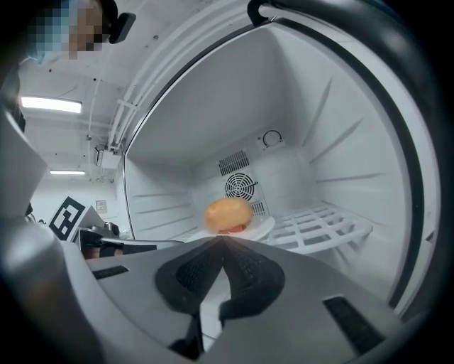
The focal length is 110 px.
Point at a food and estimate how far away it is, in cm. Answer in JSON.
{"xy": [228, 215], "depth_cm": 18.0}
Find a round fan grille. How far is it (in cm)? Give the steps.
Position in the image: (238, 185)
Edges: (225, 183), (254, 188)
Size in the image = √((254 − 225)² + (188 − 183)²) = 29 px
Actual size ≈ 8.1 cm
Depth = focal length × actual size ÷ size in the image = 110 × 8.1 ÷ 29 = 30.7 cm
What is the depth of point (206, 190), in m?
0.337
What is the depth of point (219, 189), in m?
0.315
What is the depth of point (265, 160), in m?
0.251
